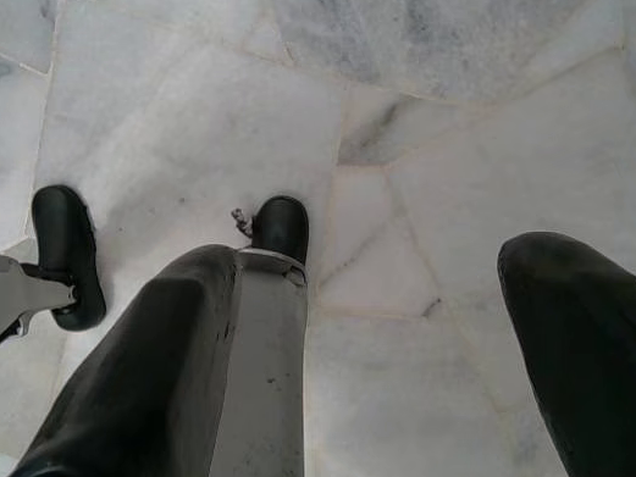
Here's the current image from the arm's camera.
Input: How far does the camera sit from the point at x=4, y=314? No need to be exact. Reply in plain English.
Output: I'd estimate 44 centimeters.
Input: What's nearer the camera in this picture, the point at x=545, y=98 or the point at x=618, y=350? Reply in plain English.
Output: Going with the point at x=618, y=350.
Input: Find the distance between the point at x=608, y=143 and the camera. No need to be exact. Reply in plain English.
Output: The point at x=608, y=143 sits about 64 centimeters away.
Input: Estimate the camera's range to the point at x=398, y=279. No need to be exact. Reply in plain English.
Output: Somewhere near 68 centimeters.
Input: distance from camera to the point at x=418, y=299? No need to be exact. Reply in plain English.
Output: The point at x=418, y=299 sits about 69 centimeters away.
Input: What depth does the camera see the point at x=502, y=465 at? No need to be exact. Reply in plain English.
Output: That's 77 centimeters.
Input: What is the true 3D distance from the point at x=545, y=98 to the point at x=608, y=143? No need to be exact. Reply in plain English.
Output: Just about 10 centimeters.
